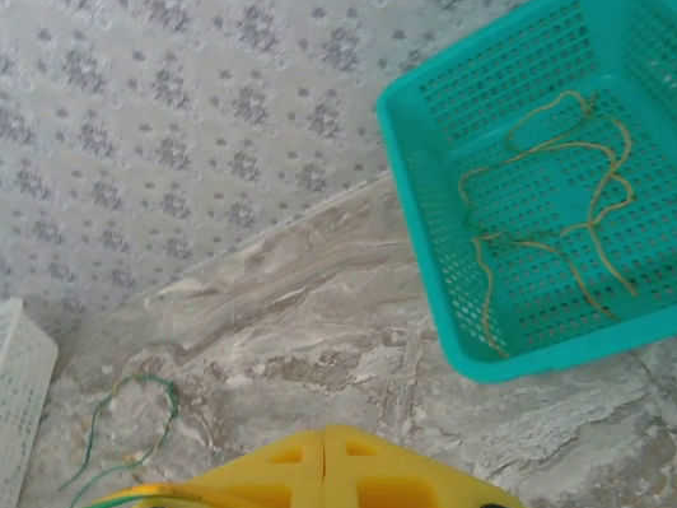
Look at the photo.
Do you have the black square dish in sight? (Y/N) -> N
